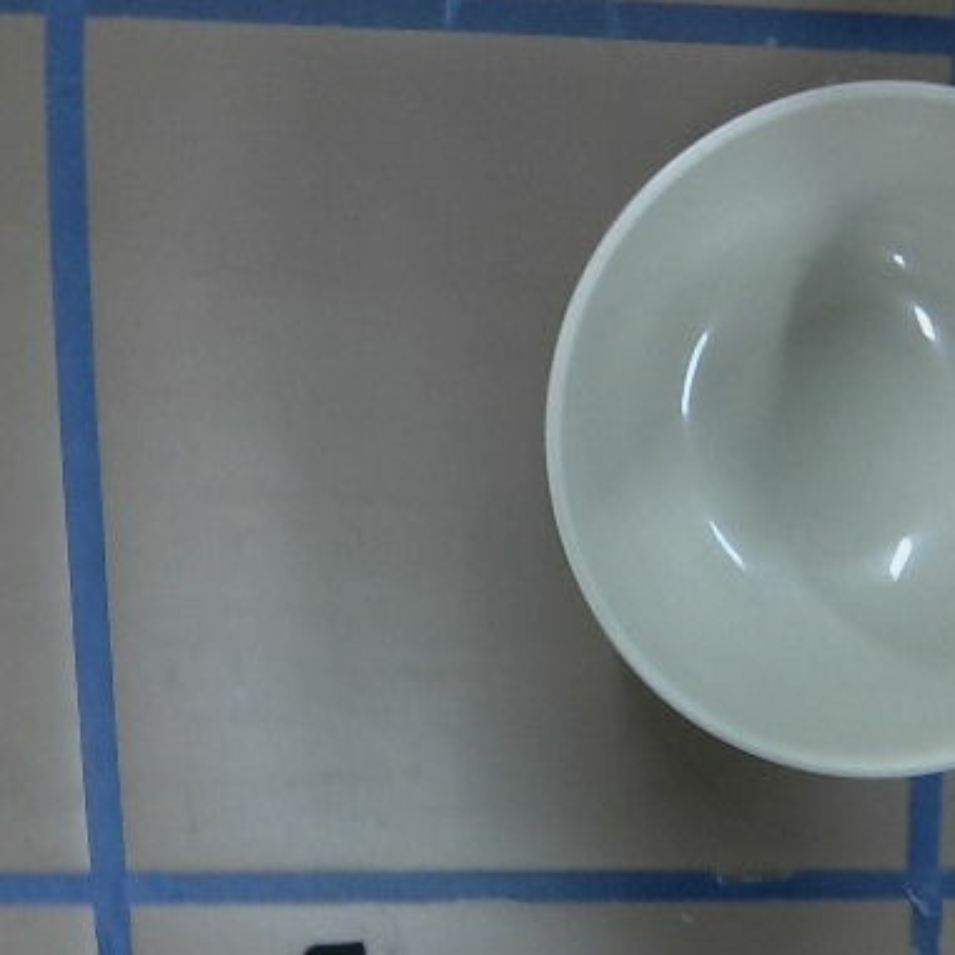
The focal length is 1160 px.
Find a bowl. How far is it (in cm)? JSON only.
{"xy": [881, 427], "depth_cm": 32.9}
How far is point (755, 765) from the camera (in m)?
0.344
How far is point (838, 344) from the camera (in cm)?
32.5
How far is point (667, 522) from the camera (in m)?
0.328
